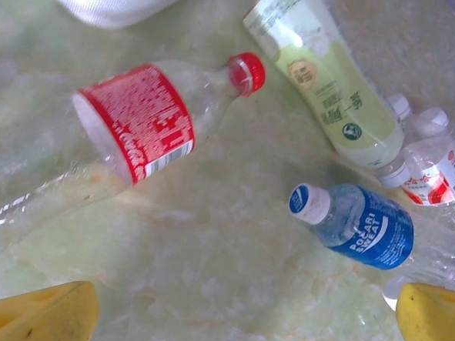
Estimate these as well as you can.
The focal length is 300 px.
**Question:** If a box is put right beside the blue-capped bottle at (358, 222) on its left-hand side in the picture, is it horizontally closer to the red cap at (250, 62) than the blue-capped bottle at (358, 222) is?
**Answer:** yes

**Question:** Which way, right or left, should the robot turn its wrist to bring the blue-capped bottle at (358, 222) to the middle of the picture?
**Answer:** right

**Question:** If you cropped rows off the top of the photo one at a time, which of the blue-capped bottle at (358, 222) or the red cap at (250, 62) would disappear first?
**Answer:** the red cap

